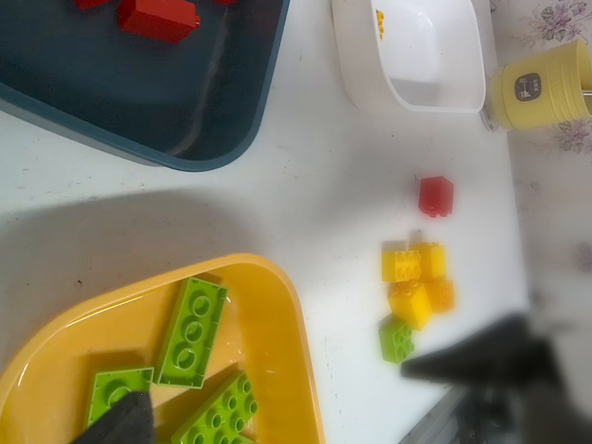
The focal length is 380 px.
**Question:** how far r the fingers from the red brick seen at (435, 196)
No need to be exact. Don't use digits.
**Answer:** Four hundred twelve millimetres.

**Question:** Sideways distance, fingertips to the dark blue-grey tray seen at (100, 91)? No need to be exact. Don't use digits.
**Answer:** One hundred fifty millimetres to the left.

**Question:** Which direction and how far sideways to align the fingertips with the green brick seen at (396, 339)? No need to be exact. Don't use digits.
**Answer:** Sixty-two millimetres to the right.

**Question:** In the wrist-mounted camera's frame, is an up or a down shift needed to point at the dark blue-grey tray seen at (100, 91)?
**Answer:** Up.

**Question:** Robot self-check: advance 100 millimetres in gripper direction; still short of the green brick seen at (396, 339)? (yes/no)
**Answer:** Yes.

